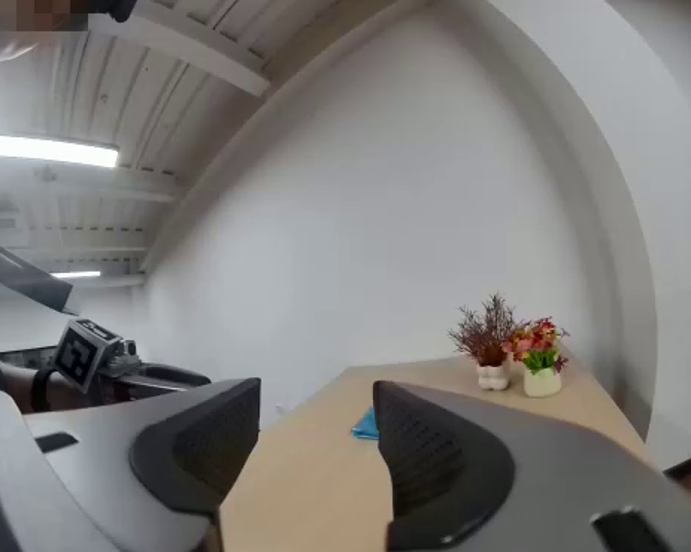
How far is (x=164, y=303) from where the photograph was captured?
292.8 cm

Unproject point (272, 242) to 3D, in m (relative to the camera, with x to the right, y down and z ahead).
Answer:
(-0.525, -0.242, 1.549)

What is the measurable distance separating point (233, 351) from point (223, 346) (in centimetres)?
19.3

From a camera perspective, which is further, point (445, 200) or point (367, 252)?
point (367, 252)

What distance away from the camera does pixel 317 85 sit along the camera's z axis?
49.32 inches

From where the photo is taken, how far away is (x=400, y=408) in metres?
0.090

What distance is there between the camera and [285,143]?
1.426 m

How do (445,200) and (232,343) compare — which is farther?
(232,343)

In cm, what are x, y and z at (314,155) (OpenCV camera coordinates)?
(-18.8, -76.7, 131.1)

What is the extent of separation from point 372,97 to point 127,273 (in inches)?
229.46

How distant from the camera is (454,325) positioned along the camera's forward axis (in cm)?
98.6

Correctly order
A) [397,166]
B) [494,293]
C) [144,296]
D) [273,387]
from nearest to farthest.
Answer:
1. [494,293]
2. [397,166]
3. [273,387]
4. [144,296]

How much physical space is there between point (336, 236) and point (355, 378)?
0.770 meters

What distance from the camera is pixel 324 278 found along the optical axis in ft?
4.400

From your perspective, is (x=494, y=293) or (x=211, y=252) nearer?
(x=494, y=293)

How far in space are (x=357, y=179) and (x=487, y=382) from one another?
3.581 ft

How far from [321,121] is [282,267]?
1.019 m

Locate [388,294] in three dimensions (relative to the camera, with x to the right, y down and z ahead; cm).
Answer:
(22.1, 9.6, 114.6)

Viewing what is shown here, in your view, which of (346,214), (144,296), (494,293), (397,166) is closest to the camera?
(494,293)

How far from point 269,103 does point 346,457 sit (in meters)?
2.057

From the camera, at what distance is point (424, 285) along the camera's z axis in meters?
1.052

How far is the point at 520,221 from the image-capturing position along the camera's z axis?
0.820m

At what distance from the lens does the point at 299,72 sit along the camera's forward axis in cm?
118.4
